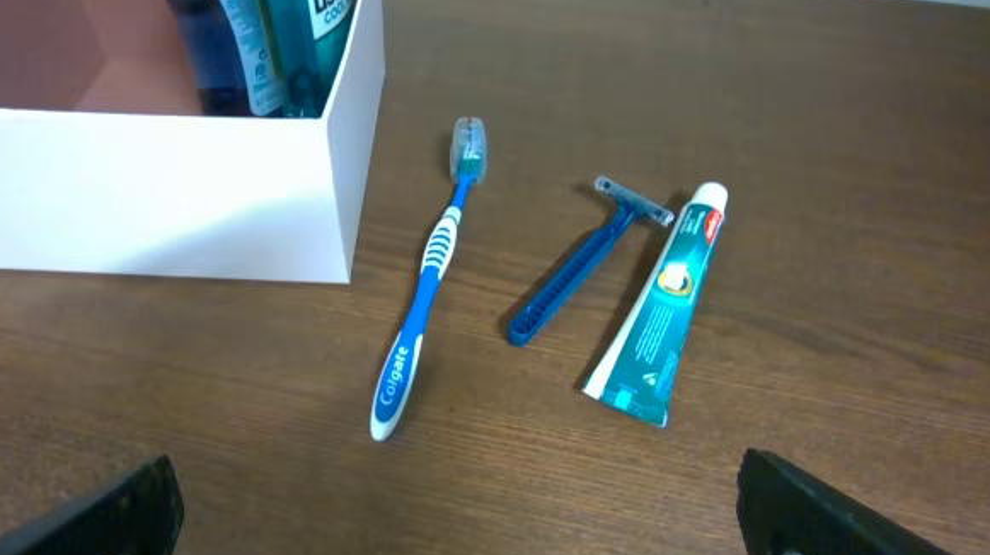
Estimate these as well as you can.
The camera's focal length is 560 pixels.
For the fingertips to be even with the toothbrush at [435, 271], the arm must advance 7 inches.
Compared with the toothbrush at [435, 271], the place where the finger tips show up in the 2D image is lower.
